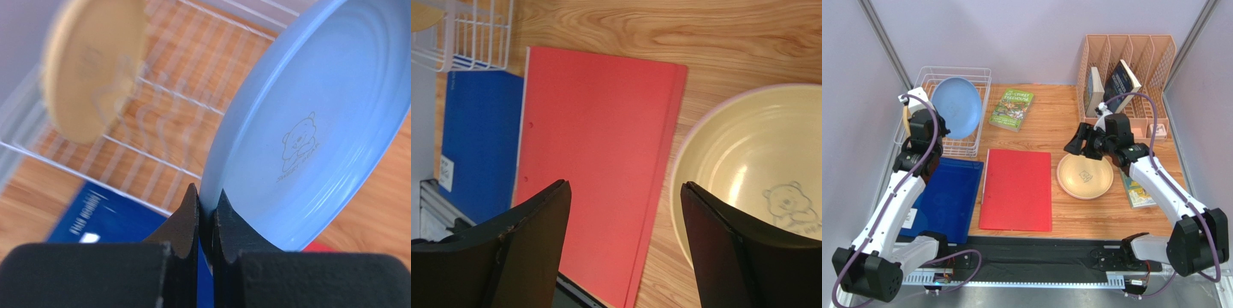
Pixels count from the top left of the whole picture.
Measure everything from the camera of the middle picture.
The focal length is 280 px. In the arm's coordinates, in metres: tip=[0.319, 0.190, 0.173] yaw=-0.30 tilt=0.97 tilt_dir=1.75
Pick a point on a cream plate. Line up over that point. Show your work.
Cream plate: pixel (798, 167)
Spot straight below the gripper: (713, 161)
Gap right in the picture ≈ 0.074 m
Gap up in the picture ≈ -0.001 m
Picture right, in the arm's axes = (cos(yaw), sin(yaw)) = (cos(-0.30), sin(-0.30)) = (0.955, -0.296)
Picture up, in the arm's axes = (-sin(yaw), cos(yaw)) = (0.296, 0.955)
Move = gap right · picture right + gap up · picture up = 0.074 · (0.955, -0.296) + (-0.001) · (0.296, 0.955) = (0.070, -0.023) m
Target = tip + move = (0.319, 0.190) + (0.070, -0.023) = (0.389, 0.167) m
Length of the move = √(0.070² + (-0.023)²) = 0.074 m
Already lined up (within 0.02 m)? 0.074 ≥ 0.02, so no
